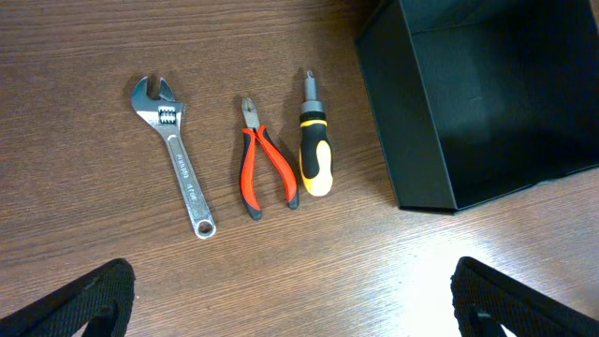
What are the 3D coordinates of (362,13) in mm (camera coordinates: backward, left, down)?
(-322, -66, -166)

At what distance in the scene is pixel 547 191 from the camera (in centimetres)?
35.4

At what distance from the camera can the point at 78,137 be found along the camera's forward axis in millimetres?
256

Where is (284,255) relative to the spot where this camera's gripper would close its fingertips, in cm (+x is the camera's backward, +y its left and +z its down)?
(-18.9, 1.4, 4.7)

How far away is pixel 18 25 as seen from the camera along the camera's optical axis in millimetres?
254

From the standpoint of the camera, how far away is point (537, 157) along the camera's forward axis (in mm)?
347

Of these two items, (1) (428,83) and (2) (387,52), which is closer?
(2) (387,52)

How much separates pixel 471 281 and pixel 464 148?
285mm

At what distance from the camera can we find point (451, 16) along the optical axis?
0.305 m

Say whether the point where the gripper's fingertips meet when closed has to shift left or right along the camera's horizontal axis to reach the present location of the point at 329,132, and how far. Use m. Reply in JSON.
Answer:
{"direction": "right", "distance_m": 0.030}

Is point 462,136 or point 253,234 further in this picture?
point 462,136

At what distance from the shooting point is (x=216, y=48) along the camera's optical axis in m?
0.287

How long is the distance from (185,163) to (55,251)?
0.125 meters

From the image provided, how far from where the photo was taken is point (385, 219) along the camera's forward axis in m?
0.308

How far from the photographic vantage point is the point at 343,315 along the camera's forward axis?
0.292m

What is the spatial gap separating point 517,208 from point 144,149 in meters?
0.397

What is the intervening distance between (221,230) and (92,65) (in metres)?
0.183

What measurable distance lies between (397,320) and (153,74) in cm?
33.2

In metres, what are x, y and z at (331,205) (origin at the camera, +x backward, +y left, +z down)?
(-0.298, -0.031, 0.035)

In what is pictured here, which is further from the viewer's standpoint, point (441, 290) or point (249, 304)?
point (441, 290)

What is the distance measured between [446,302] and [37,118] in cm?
42.0

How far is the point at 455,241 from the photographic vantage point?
32.3 centimetres

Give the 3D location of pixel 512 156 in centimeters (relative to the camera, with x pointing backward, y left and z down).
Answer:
(-34.3, -24.1, -1.4)

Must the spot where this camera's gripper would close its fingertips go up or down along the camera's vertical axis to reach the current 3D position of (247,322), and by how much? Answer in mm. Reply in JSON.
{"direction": "down", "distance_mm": 105}

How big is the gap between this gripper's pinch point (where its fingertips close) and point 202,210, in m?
0.192
